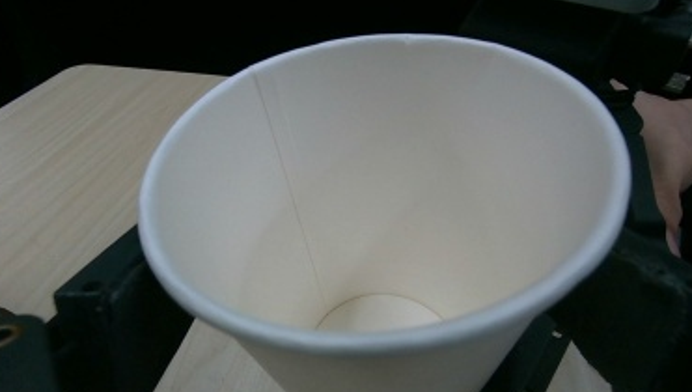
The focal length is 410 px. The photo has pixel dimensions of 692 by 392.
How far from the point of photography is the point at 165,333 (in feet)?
0.25

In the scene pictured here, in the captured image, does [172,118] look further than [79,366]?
Yes

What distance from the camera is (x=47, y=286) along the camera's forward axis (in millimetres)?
254

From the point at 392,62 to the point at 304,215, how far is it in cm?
4.7

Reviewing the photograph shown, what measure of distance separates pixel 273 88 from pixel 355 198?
39 millimetres

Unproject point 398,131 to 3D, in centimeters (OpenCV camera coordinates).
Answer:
(1.3, -1.6, 10.3)

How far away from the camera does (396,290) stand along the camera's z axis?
5.46 inches

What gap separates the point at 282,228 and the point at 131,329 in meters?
0.05

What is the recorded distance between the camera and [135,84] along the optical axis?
18.34 inches

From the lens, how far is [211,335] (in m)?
0.23

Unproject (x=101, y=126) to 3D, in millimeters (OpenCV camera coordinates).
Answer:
(-245, -70, 398)

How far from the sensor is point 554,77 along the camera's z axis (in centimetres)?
7.6

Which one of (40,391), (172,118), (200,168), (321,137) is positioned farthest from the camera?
(172,118)

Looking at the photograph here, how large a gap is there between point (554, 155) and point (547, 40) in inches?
2.13

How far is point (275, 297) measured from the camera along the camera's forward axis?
108 millimetres

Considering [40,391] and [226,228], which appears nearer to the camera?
[40,391]

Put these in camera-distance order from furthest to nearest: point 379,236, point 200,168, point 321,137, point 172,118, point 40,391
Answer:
point 172,118, point 379,236, point 321,137, point 200,168, point 40,391

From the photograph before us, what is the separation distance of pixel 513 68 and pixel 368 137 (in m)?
0.04

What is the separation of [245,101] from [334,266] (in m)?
0.06

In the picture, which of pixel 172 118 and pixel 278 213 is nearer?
pixel 278 213

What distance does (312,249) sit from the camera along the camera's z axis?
124 millimetres

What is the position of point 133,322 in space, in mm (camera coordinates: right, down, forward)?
(-36, 21, 67)

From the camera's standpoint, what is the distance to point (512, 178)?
87mm
